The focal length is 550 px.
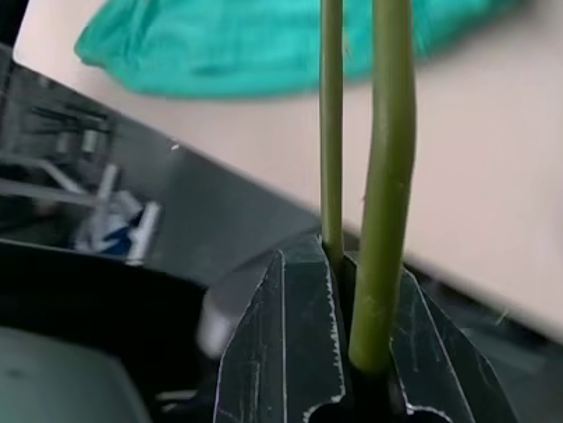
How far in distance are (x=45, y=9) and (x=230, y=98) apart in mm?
436

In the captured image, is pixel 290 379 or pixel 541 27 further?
pixel 541 27

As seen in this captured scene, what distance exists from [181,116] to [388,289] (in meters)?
0.29

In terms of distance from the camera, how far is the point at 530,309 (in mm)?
163

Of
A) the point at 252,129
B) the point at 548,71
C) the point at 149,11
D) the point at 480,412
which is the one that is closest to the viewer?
the point at 480,412

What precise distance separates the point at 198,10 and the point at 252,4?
6.1cm

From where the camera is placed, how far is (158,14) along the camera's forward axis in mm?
380

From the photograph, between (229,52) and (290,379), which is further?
(229,52)

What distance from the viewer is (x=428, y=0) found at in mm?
185

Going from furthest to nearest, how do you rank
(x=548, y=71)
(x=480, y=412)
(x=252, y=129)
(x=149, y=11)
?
(x=149, y=11)
(x=252, y=129)
(x=548, y=71)
(x=480, y=412)

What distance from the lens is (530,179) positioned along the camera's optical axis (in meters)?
0.17

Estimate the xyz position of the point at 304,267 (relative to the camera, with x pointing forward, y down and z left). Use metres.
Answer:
(0.075, 0.008, -0.003)

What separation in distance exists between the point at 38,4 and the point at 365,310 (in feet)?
2.33

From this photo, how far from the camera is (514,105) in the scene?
172mm

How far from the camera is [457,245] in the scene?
0.603 feet

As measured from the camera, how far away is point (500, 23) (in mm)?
178

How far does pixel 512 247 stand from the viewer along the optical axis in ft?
0.56

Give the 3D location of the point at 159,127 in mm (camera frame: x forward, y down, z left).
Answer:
(358, -54, 78)

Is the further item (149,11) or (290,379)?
(149,11)

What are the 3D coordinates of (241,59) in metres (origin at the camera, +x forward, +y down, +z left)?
(0.290, -0.079, 0.020)

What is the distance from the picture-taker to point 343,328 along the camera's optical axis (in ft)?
0.22

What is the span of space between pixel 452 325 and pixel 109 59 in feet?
1.30
